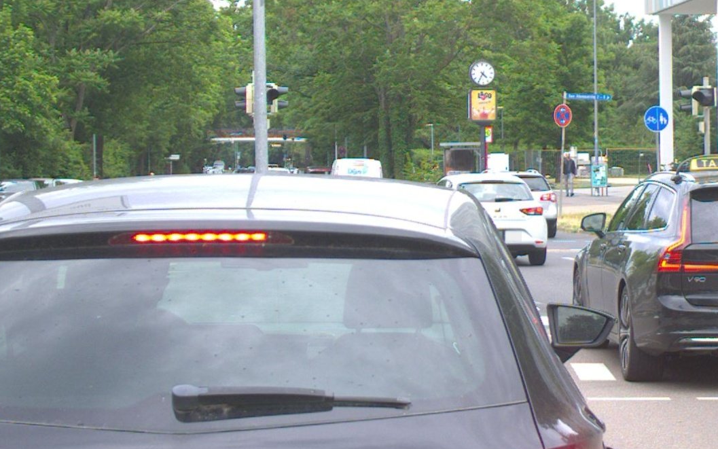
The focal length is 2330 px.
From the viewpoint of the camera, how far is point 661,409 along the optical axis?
46.5 feet

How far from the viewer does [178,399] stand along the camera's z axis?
164 inches

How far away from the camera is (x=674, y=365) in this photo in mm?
15067

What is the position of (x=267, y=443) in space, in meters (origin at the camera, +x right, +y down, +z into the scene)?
(-0.16, 0.39, 4.23)

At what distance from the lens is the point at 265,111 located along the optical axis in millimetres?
46239

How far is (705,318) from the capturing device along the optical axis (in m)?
14.5

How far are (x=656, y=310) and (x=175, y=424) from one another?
37.7ft

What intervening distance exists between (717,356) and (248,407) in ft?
34.3

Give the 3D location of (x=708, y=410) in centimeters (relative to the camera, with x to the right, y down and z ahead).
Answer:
(213, 113, 1414)

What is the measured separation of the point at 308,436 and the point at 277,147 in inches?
1487

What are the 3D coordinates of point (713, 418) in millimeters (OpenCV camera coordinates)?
(2086, 1132, 13660)

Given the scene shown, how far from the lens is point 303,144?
41.9m

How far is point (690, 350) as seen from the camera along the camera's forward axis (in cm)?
1464

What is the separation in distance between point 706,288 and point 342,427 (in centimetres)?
1053

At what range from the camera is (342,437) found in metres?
4.18

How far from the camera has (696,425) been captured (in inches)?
525
